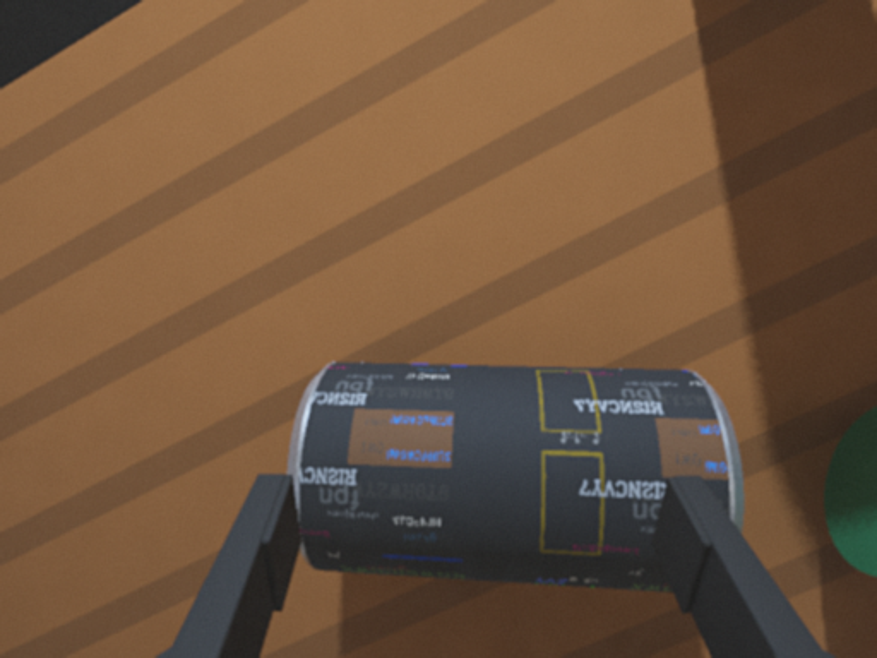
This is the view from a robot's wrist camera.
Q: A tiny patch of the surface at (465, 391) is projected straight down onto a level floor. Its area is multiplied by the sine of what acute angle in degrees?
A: 33°
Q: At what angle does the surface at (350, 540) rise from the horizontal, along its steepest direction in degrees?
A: 23°
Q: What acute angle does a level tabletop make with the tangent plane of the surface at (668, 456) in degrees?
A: 25°
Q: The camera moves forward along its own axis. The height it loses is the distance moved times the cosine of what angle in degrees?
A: 6°
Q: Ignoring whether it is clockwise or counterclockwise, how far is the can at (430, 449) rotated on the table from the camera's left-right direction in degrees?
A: 1°
